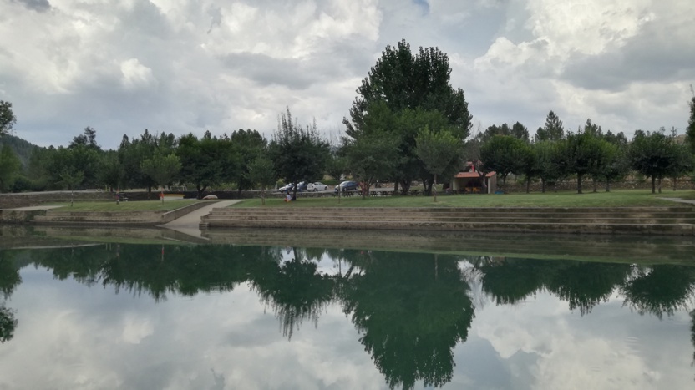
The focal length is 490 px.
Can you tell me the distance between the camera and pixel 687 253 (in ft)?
54.1

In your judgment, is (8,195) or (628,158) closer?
(628,158)

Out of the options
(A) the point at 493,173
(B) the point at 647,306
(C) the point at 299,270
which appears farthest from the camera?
(A) the point at 493,173

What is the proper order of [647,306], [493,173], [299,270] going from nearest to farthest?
[647,306]
[299,270]
[493,173]

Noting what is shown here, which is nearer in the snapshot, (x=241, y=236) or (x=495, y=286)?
(x=495, y=286)

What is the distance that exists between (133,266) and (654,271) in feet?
53.9

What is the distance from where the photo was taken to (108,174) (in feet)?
159

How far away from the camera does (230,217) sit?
31672mm

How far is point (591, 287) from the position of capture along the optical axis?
39.7 feet

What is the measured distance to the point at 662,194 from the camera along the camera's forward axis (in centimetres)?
3145

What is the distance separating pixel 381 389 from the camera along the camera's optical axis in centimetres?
642

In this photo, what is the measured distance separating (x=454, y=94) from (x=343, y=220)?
829 inches

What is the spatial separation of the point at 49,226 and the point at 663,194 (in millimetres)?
42618

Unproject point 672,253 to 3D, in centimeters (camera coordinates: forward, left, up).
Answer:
(1666, -1112, -200)

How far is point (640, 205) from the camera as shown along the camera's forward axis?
78.3 feet

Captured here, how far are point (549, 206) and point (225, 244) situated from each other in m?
16.8

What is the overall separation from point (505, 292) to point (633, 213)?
14.9 m

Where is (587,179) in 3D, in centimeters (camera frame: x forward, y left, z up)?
(5675, -2796, 175)

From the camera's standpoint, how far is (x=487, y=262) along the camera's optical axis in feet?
52.9

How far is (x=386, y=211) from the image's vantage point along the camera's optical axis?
28562 millimetres

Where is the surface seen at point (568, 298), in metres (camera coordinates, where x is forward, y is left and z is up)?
(11.10, -5.03, -2.36)

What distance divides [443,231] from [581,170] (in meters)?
18.7

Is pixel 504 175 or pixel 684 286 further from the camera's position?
pixel 504 175
